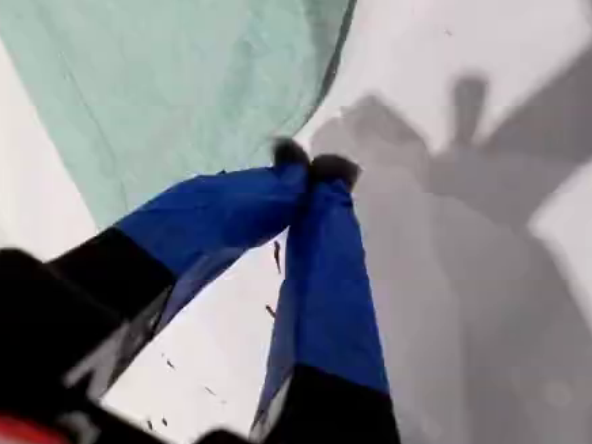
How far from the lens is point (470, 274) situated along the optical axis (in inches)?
6.69

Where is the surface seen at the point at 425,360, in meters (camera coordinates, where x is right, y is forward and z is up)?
(0.037, 0.187, -0.039)

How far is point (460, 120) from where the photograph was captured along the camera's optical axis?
0.516 ft

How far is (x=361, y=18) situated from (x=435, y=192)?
0.046 meters

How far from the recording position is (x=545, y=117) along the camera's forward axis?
145 mm

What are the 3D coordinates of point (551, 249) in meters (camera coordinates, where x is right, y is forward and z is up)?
(0.059, 0.155, -0.006)

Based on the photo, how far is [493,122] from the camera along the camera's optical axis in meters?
0.153

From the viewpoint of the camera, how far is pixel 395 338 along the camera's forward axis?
0.191 metres

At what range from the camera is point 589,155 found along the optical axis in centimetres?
14.3

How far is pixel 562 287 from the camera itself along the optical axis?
15.7 centimetres

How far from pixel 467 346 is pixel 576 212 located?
0.160 ft

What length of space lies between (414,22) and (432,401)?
0.104 metres

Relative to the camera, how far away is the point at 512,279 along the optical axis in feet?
0.537

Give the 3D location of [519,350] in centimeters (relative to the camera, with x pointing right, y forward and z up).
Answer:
(5.7, 16.9, -3.3)

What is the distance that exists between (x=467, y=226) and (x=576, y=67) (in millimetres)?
45

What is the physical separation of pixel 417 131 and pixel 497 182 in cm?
2.3

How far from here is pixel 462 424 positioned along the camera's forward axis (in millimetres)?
186

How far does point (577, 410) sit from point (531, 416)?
0.012 metres
